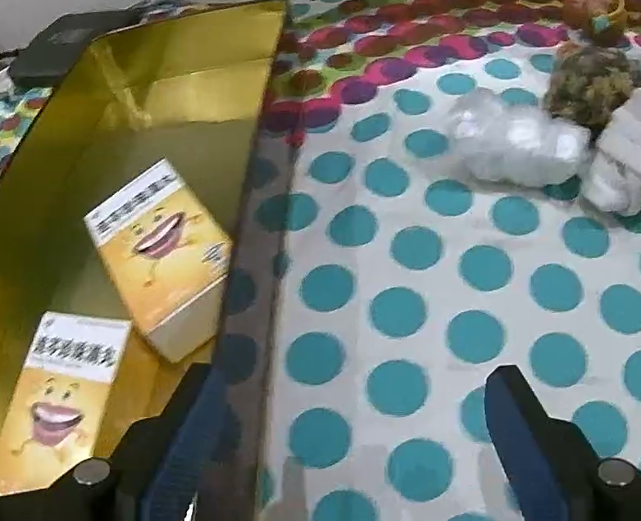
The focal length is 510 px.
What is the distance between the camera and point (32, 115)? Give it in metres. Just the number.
0.353
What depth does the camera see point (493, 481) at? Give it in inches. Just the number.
6.4
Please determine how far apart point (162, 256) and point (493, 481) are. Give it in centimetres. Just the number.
15.7
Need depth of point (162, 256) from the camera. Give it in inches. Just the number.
8.0
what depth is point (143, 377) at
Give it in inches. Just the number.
7.6
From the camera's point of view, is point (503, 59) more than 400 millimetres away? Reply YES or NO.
NO
